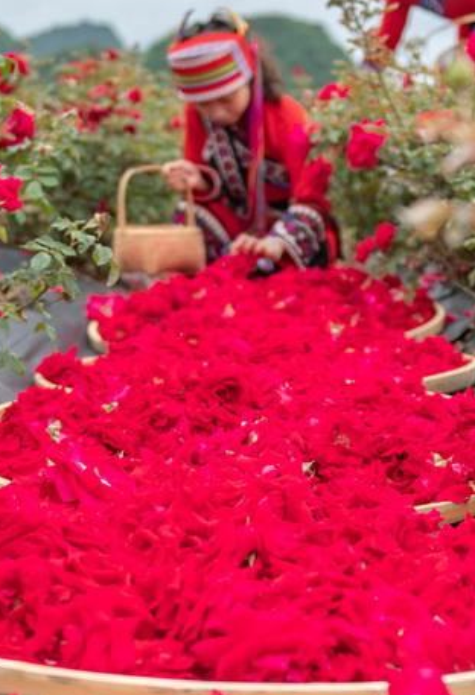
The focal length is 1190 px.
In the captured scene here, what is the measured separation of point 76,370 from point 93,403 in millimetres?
274

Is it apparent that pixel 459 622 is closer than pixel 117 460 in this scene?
Yes

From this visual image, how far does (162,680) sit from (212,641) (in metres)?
0.08

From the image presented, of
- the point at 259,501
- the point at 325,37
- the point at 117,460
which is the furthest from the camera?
the point at 325,37

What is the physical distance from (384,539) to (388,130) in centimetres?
235

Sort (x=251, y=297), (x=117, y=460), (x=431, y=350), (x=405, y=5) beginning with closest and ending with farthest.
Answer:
(x=117, y=460) < (x=431, y=350) < (x=251, y=297) < (x=405, y=5)

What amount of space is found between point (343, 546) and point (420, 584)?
158 millimetres

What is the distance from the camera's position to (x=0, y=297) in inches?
109

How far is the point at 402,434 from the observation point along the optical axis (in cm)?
207

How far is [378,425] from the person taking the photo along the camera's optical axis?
2132 millimetres

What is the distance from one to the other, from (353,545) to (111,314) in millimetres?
1898

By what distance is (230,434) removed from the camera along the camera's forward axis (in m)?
2.13

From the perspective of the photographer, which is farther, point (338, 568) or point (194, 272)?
point (194, 272)

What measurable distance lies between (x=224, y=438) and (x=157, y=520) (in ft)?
1.63

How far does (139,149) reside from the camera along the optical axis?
600cm

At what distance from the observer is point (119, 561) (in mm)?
1464

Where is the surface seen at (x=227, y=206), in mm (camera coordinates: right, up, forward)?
(-36, 513, 4405)

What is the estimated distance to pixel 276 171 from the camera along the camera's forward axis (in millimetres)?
4325

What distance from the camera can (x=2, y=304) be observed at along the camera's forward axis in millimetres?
2638

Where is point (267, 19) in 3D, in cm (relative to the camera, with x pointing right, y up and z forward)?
(25, 279, 1044)

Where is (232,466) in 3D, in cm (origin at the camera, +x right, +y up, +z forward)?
(-1, -19, 191)

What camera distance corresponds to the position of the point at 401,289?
3625mm

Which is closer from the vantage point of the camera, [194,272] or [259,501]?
[259,501]
